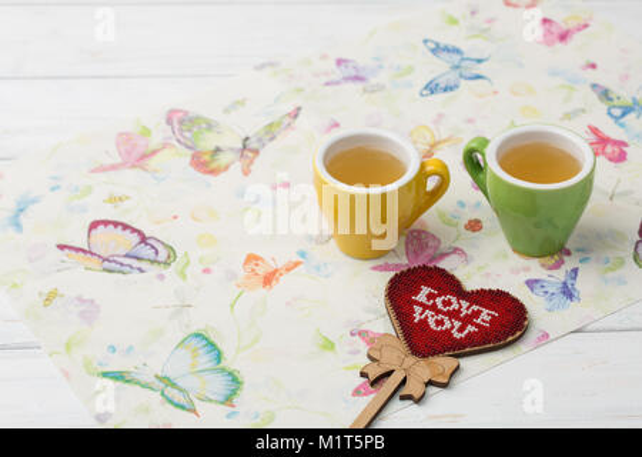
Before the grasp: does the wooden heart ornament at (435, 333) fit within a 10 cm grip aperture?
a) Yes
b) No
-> a
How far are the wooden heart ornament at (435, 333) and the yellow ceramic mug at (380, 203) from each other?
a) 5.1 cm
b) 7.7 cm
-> b
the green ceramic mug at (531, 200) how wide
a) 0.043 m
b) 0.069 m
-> b
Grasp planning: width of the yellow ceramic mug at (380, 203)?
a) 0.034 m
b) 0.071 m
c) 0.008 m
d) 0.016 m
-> b
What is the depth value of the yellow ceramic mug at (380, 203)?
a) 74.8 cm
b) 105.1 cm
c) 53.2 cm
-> a
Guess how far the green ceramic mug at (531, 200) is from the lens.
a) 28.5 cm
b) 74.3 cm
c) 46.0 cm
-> b
